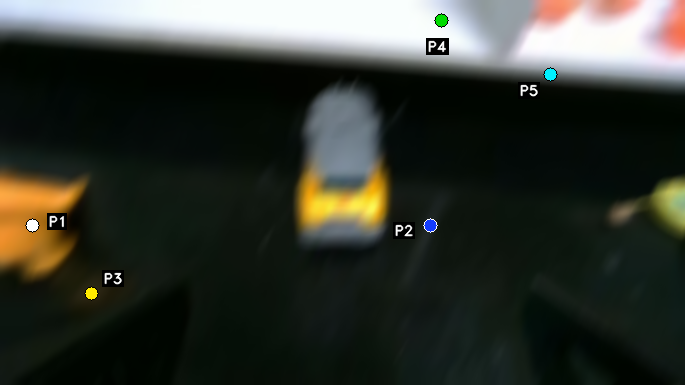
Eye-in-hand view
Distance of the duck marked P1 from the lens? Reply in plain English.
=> The duck marked P1 is at a depth of 23 cm.
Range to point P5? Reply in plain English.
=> Looking through the camera, point P5 is about 29 cm away.
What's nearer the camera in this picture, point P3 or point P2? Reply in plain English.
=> From the camera's viewpoint, the closer of point P3 and point P2 is point P3.
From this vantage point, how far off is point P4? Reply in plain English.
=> In camera coordinates, point P4 has a depth of 30 cm.
